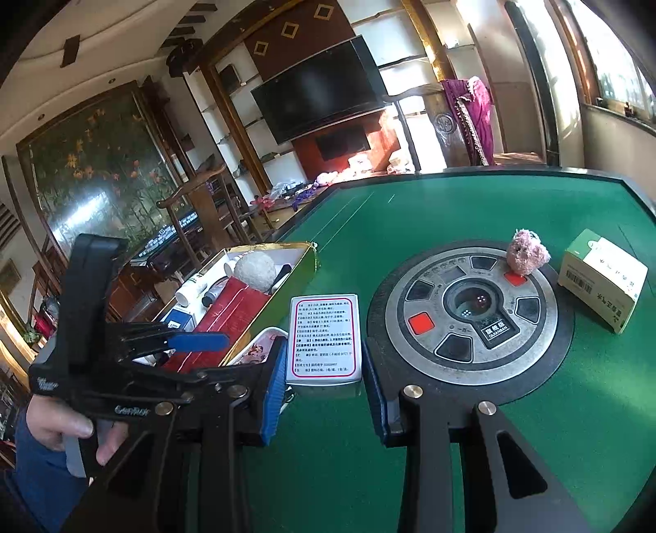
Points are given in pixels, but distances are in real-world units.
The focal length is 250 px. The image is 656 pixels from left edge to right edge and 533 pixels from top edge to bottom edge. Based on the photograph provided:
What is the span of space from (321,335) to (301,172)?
274.7 cm

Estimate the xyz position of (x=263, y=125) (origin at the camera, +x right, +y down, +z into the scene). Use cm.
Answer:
(-66.3, -166.1, 232.5)

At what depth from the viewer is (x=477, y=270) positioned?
10.17 inches

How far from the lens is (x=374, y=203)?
0.54m

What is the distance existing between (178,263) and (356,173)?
1.73 meters

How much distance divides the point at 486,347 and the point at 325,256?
0.966ft

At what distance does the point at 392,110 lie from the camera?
1.74 metres

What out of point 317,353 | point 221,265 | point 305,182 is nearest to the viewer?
point 317,353

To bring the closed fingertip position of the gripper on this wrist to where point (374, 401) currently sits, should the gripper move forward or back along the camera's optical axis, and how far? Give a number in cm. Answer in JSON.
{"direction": "back", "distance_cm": 4.8}

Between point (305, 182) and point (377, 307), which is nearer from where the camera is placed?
point (377, 307)

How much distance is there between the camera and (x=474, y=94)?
0.72 metres

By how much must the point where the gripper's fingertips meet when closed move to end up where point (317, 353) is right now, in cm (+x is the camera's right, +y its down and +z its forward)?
(-0.4, -0.2, -1.7)

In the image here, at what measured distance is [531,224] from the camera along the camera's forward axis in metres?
0.28

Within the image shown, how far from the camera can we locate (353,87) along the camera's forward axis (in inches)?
64.02

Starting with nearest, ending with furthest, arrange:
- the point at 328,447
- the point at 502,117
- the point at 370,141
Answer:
the point at 328,447 → the point at 502,117 → the point at 370,141

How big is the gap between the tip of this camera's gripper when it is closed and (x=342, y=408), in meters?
0.10

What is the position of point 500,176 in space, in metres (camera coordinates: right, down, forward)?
(0.386, -0.223, 0.424)

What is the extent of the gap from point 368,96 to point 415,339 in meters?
2.11

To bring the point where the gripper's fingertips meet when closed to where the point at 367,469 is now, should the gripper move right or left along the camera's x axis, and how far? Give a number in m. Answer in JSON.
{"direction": "right", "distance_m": 0.031}

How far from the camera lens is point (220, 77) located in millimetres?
2028

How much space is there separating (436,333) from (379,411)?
6.79 inches

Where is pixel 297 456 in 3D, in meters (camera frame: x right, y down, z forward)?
(-0.023, 0.150, 0.174)

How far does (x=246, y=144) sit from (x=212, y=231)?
6.161 ft

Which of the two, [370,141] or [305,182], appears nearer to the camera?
[370,141]

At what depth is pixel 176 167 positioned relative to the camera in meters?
2.72

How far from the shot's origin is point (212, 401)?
0.227 feet
